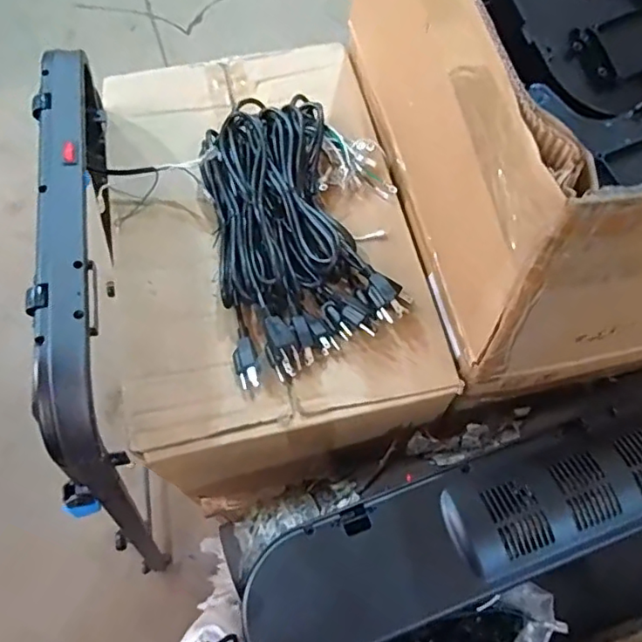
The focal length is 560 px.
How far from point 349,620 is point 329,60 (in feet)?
2.25

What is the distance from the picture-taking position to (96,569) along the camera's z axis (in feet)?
4.91

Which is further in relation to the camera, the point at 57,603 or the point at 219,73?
the point at 57,603

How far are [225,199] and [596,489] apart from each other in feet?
1.63

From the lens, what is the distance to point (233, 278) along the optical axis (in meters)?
0.61

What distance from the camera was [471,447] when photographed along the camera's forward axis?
58.7 cm

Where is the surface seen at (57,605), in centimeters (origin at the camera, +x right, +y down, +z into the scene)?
(-69.3, 74.8, 146.9)

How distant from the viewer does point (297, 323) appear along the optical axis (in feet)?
1.95

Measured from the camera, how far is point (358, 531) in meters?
0.52

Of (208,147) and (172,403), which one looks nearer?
(172,403)

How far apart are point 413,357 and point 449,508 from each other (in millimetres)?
153

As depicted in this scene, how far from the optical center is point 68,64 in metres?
0.60

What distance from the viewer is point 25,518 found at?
157.0 cm

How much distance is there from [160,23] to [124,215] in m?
1.83

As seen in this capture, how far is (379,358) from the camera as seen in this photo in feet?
1.93

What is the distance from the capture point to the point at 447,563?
0.50 m

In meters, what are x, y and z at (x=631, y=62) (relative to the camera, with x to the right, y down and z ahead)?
(0.258, -0.215, 0.465)

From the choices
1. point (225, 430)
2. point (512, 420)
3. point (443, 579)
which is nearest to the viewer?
point (443, 579)

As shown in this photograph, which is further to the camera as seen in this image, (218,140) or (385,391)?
(218,140)

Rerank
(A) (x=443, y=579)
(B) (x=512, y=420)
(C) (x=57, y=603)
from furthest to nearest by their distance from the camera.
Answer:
1. (C) (x=57, y=603)
2. (B) (x=512, y=420)
3. (A) (x=443, y=579)

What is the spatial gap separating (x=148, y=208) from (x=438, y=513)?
0.47m

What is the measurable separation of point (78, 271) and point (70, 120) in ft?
0.61

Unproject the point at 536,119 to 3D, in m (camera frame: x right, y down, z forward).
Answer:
(0.135, -0.126, 0.349)
